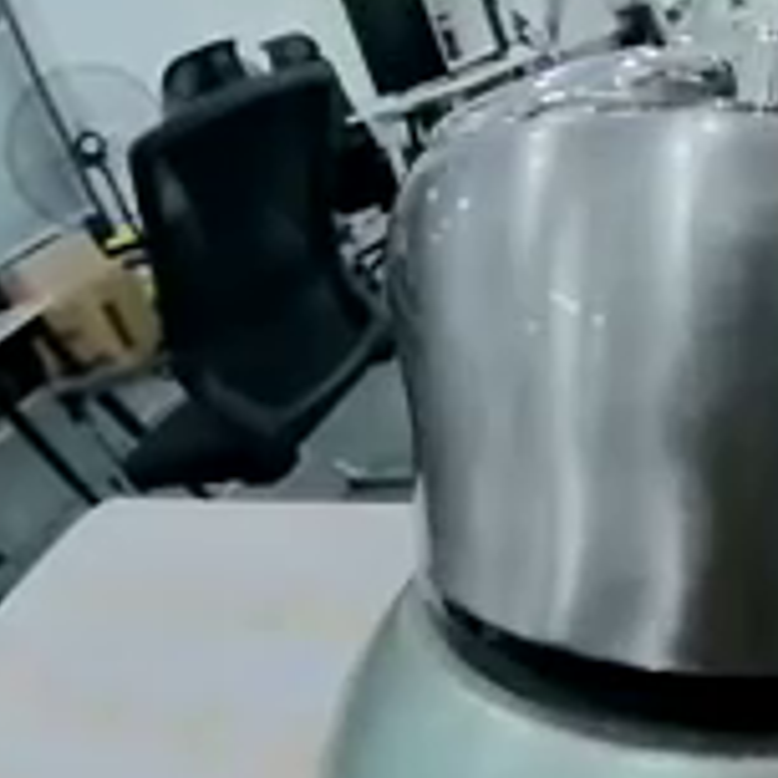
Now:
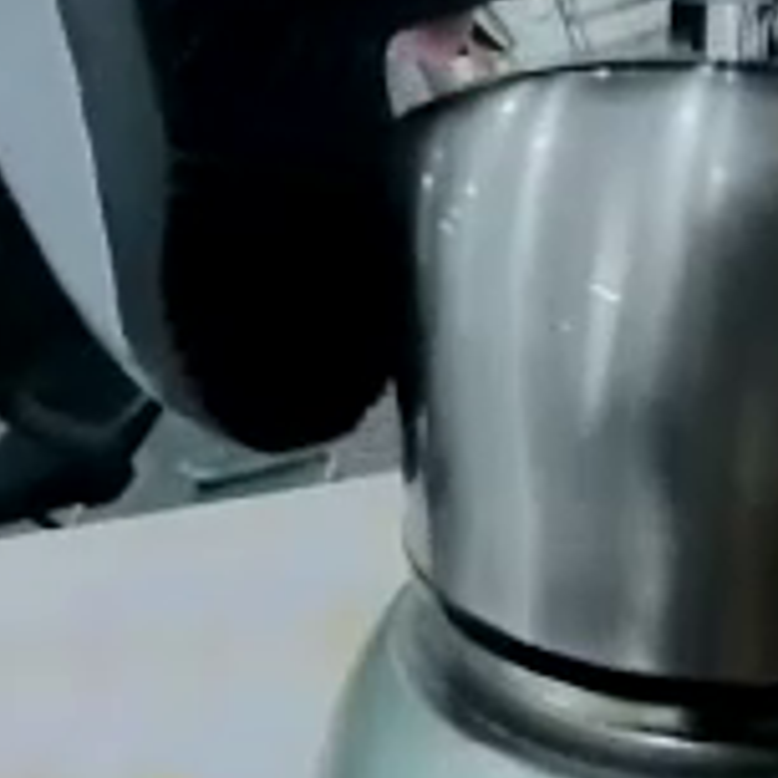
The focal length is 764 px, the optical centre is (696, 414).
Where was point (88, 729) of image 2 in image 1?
[264, 686]
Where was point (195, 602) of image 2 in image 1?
[384, 588]
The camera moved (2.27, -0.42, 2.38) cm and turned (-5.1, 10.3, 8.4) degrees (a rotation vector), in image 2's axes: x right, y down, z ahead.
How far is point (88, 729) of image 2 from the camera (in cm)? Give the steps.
Match in image 1: (264, 686)
Lens distortion: too large to triangulate
Depth by eye ~ 25.2 cm
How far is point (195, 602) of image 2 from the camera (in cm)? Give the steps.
Match in image 1: (384, 588)
Lens distortion: too large to triangulate
Depth by eye ~ 29.3 cm
